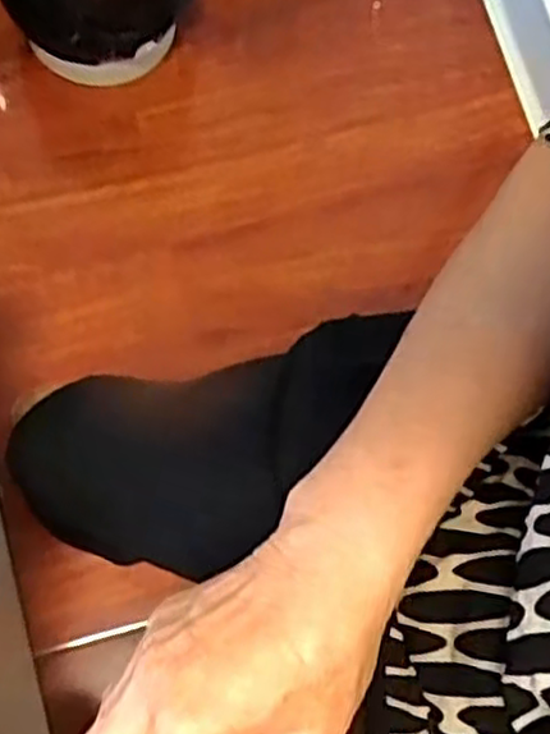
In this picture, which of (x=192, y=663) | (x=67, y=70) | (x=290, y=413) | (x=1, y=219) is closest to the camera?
(x=192, y=663)

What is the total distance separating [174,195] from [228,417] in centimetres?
63.3

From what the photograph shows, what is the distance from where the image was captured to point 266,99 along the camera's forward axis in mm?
1162

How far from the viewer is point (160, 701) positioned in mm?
285

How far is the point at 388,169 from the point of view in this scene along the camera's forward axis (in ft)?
3.779

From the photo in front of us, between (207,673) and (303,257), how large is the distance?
0.870 metres

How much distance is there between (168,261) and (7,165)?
0.238m

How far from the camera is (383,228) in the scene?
1.144 metres

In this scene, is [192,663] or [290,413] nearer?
[192,663]

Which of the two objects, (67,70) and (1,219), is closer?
(1,219)

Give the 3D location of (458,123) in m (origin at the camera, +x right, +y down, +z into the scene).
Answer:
(0.233, -0.309, 1.180)

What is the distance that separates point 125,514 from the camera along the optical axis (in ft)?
1.850

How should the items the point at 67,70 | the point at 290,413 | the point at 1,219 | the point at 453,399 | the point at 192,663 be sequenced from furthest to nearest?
the point at 67,70 > the point at 1,219 > the point at 290,413 > the point at 453,399 > the point at 192,663

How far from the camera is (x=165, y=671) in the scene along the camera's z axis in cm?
29.3

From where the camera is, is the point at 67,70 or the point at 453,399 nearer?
the point at 453,399

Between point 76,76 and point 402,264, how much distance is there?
496 mm

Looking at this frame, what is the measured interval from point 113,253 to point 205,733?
2.777ft

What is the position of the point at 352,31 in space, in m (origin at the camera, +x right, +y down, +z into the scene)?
(0.099, -0.433, 1.199)

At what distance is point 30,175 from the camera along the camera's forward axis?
111.2 cm

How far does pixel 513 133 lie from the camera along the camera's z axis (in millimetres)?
1185

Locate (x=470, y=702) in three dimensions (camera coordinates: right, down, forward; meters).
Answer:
(0.075, 0.129, 0.336)

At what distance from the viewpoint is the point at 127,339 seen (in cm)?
106.8

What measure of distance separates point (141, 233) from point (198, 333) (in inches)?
5.49
